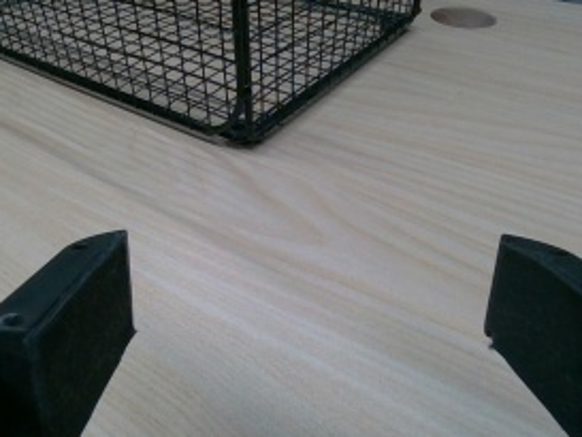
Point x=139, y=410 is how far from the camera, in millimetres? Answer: 129mm
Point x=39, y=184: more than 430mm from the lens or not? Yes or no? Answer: no
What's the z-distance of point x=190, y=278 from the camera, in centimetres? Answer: 17cm
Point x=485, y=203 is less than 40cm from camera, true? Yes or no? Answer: yes
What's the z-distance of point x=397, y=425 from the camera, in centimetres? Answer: 13cm
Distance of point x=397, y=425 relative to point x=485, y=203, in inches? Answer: 4in
